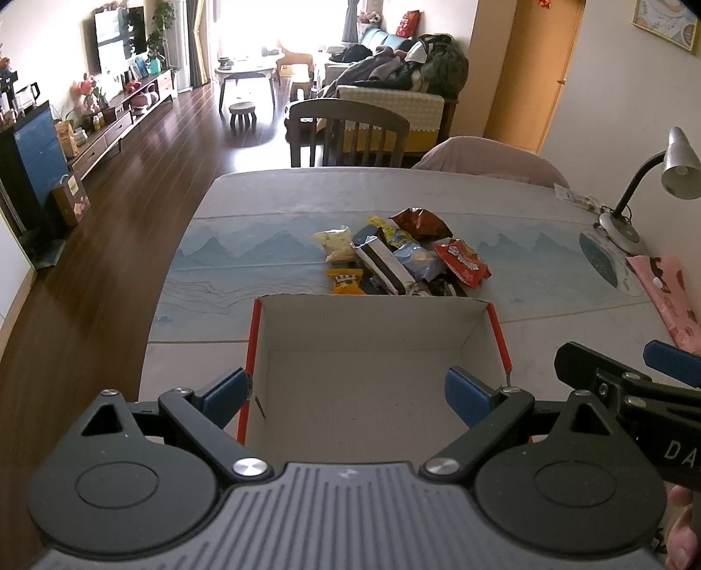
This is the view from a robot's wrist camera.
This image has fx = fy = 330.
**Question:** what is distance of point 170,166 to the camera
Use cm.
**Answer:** 213.6 cm

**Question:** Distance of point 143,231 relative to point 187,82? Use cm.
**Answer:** 327.6 cm

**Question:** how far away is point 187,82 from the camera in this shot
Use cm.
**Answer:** 343.1 cm

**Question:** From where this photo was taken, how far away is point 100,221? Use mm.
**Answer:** 1681 mm

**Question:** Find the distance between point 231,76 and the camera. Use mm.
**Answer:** 2626 mm

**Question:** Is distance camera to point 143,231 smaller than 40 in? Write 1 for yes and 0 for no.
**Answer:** 0

